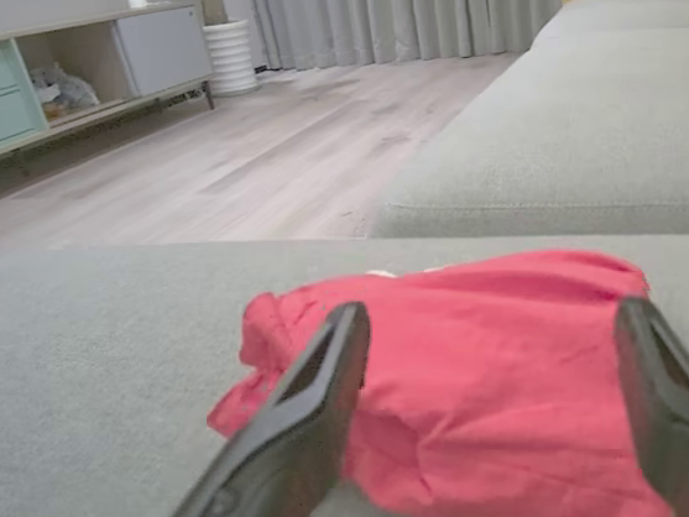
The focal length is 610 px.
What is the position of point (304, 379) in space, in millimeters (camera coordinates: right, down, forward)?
(-6, 18, 96)

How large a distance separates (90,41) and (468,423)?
295.1 cm

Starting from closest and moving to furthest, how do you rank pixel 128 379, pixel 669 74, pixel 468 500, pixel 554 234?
1. pixel 468 500
2. pixel 128 379
3. pixel 554 234
4. pixel 669 74

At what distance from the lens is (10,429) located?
33.5 centimetres

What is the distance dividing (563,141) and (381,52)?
340.0 centimetres

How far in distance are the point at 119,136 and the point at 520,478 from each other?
3027 millimetres

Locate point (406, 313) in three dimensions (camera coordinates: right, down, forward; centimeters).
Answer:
(2.5, 2.2, 24.8)

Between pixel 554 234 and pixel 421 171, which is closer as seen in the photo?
pixel 554 234

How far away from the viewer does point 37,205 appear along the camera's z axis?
2.18 meters

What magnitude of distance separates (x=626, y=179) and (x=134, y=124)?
2.91 m

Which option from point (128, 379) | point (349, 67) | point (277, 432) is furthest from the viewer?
point (349, 67)

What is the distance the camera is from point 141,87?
2.83 m

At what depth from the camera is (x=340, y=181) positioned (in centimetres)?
185.7

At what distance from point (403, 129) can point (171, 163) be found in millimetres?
843

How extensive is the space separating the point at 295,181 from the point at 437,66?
6.020 feet

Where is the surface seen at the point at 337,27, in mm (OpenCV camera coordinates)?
(-35, -1430, 3906)

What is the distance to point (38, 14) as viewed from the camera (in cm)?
281.8

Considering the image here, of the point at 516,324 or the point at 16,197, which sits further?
the point at 16,197

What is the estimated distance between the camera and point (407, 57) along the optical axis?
379.8 centimetres

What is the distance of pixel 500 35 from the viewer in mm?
3502

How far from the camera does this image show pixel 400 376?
212mm

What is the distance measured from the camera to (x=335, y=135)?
237.8 centimetres

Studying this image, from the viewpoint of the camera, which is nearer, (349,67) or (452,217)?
(452,217)
